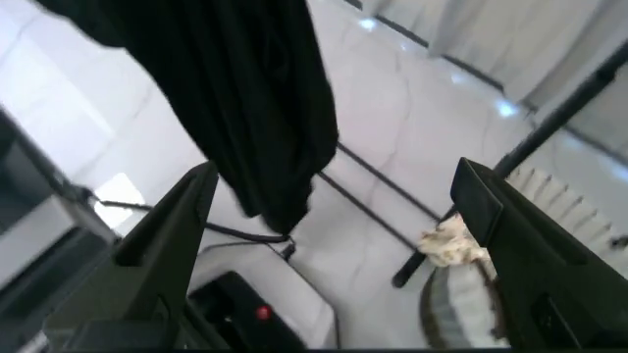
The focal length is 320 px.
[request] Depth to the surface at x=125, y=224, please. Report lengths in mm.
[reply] 1087 millimetres
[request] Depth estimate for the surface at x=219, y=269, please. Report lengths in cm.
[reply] 78.1 centimetres
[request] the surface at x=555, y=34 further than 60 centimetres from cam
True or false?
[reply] true
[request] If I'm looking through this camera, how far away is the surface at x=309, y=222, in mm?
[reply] 1099 millimetres
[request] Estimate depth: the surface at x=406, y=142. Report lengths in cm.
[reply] 126.1 centimetres
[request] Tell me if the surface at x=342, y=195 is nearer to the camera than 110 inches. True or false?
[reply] true
